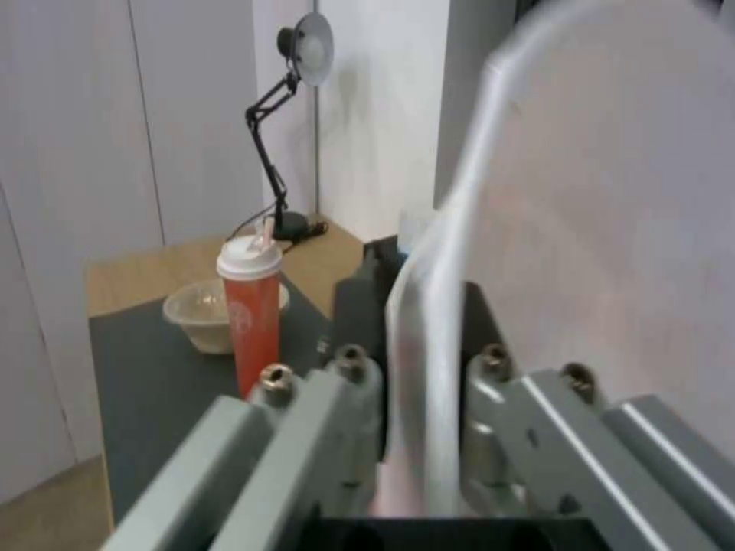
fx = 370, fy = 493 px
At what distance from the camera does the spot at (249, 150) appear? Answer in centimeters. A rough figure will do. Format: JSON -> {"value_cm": 148}
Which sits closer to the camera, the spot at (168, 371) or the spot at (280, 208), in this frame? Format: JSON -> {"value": "spot at (168, 371)"}
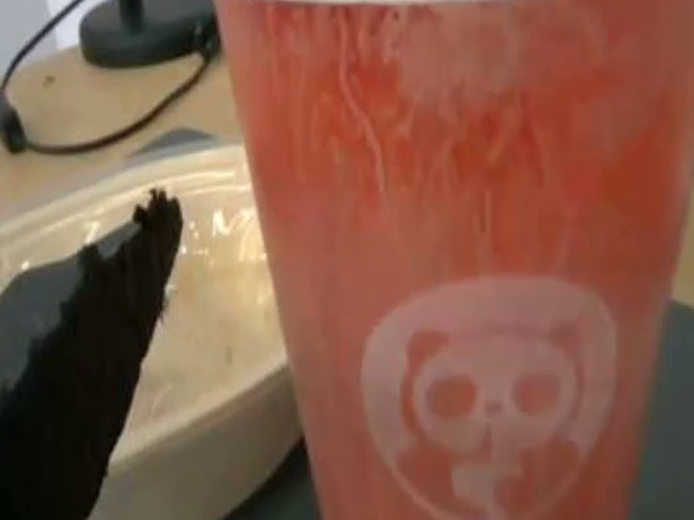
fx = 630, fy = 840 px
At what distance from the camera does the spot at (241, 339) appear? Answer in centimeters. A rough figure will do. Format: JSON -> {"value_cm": 26}
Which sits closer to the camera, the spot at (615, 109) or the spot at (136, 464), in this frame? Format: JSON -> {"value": "spot at (615, 109)"}
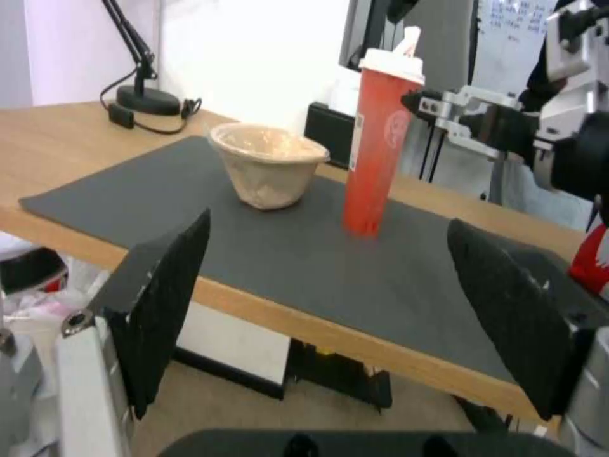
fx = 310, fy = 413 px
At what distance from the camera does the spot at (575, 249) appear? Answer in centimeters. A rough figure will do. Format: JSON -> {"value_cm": 66}
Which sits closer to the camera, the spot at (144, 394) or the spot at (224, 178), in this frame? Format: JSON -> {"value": "spot at (144, 394)"}
